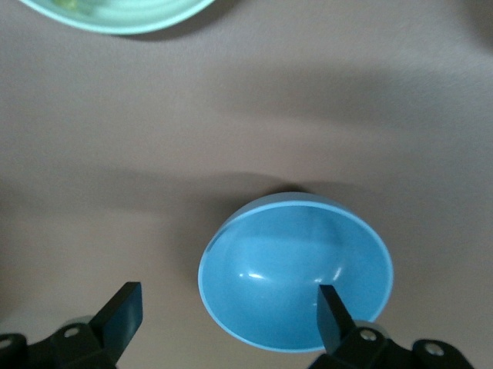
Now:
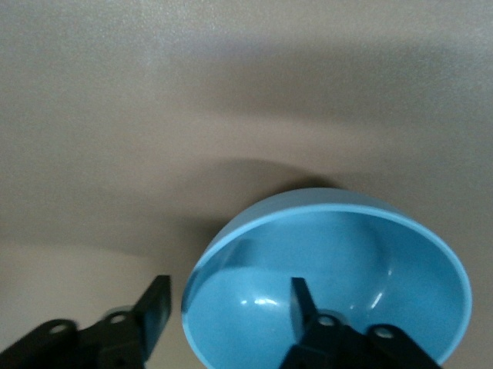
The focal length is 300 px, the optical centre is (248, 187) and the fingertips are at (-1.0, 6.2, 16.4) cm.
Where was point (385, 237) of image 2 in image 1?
[341, 229]
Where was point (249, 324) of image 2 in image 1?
[244, 293]
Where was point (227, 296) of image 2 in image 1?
[229, 269]
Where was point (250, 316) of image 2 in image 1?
[246, 286]
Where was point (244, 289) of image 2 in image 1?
[242, 264]
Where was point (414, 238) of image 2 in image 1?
[359, 231]
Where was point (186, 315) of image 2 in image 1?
[201, 280]
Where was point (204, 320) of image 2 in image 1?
[212, 287]
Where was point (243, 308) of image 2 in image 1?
[240, 280]
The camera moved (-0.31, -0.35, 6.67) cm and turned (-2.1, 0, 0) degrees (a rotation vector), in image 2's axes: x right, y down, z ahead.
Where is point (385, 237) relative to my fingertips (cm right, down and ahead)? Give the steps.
Match in image 1: (341, 229)
Lens distortion: small
Corrected for the turn = (341, 229) rotated by (2.1, 0, 0) degrees = (341, 218)
Parallax in x = 341 - 385 = -44 px
Pixels from centre = 341 - 248 = 93 px
Depth = (focal length × move right - pixels from centre × move ahead) / parallax = (300 × (-0.31) - 93 × 6.67) / (-44) = (-93 - 620.31) / (-44) = -713.31 / (-44) = 16.2 cm
Right of the camera = (x - centre x) × depth / focal length = (385 - 248) × 16.2 / 300 = 7.4 cm
Down from the camera = (y - centre y) × depth / focal length = (237 - 187) × 16.2 / 300 = 2.7 cm
Offset = (right, down, depth) - fingertips = (7.4, 2.7, 16.2) - (-1.0, 6.2, 16.4) = (8.4, -3.5, -0.2) cm
Between the fingers? no
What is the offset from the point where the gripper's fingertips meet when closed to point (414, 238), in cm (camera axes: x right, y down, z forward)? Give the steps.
Match in image 1: (359, 231)
Lens distortion: small
Corrected for the turn = (359, 231) rotated by (2.1, 0, 0) degrees = (358, 220)
Parallax in x = 358 - 414 = -56 px
Pixels from centre = 358 - 248 = 110 px
Depth = (focal length × move right - pixels from centre × move ahead) / parallax = (300 × (-0.31) - 110 × 6.67) / (-56) = (-93 - 733.7) / (-56) = -826.7 / (-56) = 14.8 cm
Right of the camera = (x - centre x) × depth / focal length = (414 - 248) × 14.8 / 300 = 8.2 cm
Down from the camera = (y - centre y) × depth / focal length = (238 - 187) × 14.8 / 300 = 2.5 cm
Offset = (right, down, depth) - fingertips = (8.2, 2.5, 14.8) - (-1.0, 6.2, 16.4) = (9.2, -3.7, -1.6) cm
Between the fingers? no
